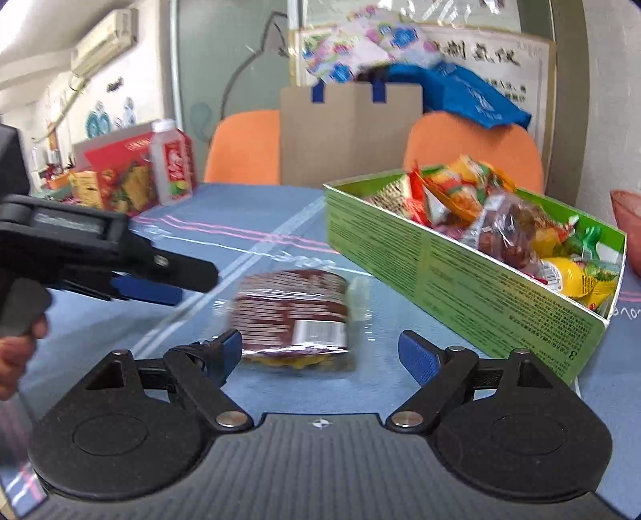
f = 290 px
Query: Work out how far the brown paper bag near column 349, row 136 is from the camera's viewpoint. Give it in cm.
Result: I'd say 78.3 centimeters.
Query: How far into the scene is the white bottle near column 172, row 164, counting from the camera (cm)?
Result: About 47.2 centimeters.
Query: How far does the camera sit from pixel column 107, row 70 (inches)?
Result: The camera is 53.4 inches from pixel column 107, row 70.
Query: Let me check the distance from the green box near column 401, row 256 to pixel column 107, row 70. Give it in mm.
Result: About 2346 millimeters, straight-line.
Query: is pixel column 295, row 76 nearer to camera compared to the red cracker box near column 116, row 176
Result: no
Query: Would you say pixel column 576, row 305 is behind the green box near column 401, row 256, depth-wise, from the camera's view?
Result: no
